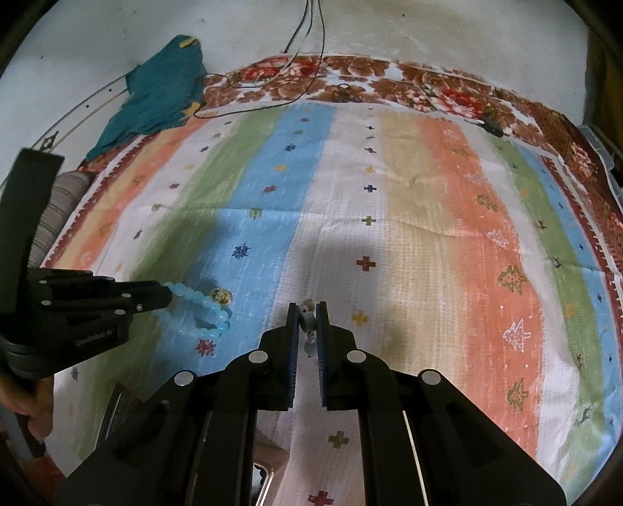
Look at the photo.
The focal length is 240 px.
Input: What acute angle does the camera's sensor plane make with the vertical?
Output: roughly 55 deg
